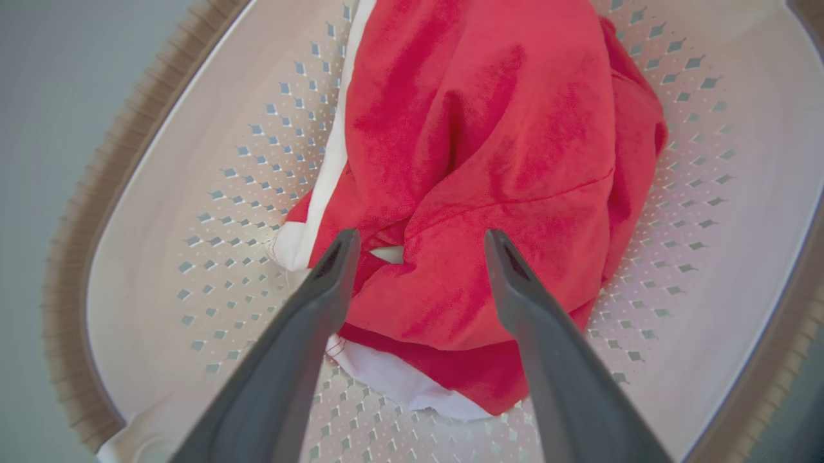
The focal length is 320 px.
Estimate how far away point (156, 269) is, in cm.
14.3
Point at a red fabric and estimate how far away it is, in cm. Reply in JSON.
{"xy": [507, 129], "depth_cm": 13.3}
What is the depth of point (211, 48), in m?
0.12
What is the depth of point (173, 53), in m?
0.11
